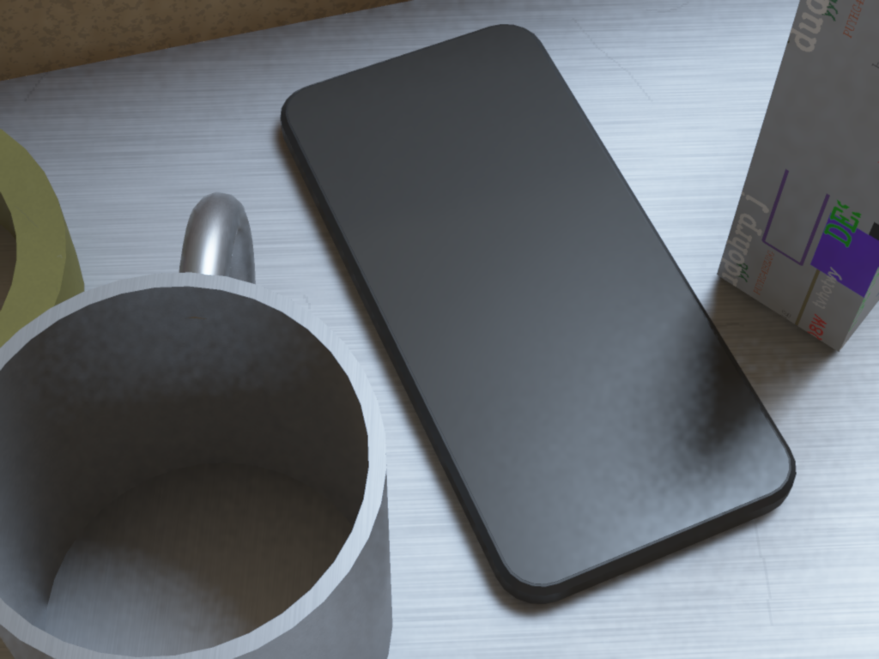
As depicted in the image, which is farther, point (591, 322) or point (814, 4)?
point (591, 322)

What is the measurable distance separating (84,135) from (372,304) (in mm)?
94

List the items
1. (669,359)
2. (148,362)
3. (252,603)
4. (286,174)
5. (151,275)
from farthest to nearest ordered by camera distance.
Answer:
(286,174) → (669,359) → (252,603) → (148,362) → (151,275)

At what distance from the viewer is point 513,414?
352 mm

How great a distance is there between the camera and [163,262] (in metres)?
0.382

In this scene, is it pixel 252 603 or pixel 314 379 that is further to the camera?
pixel 252 603

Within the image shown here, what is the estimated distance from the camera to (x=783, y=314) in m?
0.374

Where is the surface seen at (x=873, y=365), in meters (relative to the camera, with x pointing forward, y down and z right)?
(0.369, 0.009, 0.103)

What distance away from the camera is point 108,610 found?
1.088ft

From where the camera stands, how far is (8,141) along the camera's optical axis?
0.370 meters

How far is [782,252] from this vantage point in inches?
14.07

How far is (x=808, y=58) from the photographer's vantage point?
0.307 m

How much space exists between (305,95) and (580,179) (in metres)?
0.074

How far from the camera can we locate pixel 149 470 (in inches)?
13.57

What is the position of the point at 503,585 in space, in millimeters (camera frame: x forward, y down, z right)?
(337, 55, 14)

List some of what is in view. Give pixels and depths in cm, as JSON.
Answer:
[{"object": "mug", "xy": [191, 471], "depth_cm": 34.9}]

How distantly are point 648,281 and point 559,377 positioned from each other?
0.034 meters

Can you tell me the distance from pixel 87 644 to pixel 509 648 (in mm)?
89
